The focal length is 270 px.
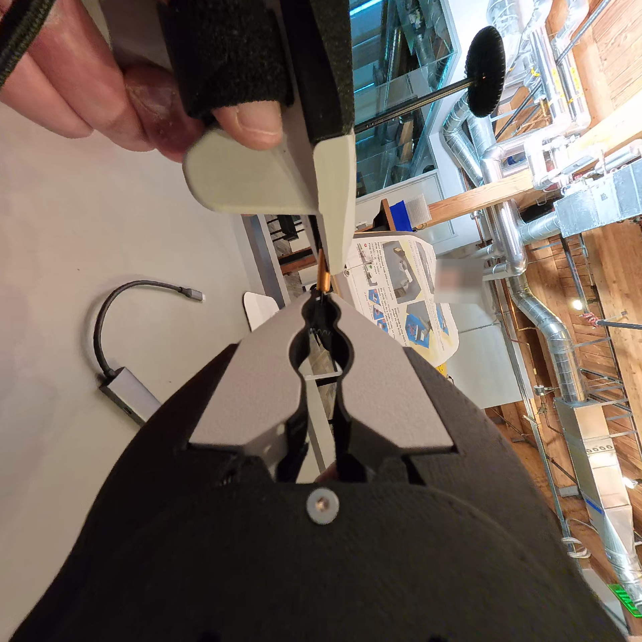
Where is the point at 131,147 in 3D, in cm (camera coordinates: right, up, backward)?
(-8.3, 7.5, -11.7)

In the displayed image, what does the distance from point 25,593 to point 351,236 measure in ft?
0.743

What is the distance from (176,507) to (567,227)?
304.5cm

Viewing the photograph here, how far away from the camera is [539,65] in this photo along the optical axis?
2.283 metres

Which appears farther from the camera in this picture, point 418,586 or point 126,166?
point 126,166

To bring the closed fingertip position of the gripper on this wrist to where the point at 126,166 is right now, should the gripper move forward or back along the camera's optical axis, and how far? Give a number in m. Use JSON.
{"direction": "forward", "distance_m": 0.126}

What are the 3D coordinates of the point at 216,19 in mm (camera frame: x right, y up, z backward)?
(-26, 76, -68)

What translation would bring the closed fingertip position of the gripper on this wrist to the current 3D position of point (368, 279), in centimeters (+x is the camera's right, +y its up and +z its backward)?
(8.7, 6.1, -34.0)

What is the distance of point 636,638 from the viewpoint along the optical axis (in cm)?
278.8

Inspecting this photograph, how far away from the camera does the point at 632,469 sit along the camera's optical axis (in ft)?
11.101

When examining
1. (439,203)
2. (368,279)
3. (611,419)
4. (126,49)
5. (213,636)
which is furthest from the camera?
(611,419)

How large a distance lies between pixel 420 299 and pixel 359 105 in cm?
526.2

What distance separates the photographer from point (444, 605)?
0.128 feet

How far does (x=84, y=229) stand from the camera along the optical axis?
0.693 feet

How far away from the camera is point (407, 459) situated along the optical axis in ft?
0.203

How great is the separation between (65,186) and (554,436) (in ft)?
20.383

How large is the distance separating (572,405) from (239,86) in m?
3.995

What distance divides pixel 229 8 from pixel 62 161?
23.4 cm

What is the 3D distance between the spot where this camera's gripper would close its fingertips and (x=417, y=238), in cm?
53.3

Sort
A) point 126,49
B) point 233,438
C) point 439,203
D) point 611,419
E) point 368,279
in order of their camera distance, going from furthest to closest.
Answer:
point 611,419, point 439,203, point 368,279, point 126,49, point 233,438

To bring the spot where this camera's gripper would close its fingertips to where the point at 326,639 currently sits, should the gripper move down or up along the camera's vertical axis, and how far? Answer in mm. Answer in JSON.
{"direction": "down", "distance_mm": 58}

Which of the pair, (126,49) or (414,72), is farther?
(414,72)

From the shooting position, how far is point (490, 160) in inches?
108.75

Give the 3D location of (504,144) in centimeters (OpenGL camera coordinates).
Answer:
(183.7, 176.7, -270.3)

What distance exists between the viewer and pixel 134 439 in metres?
0.064

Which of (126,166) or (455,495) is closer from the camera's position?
(455,495)

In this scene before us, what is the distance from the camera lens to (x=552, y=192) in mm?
2773
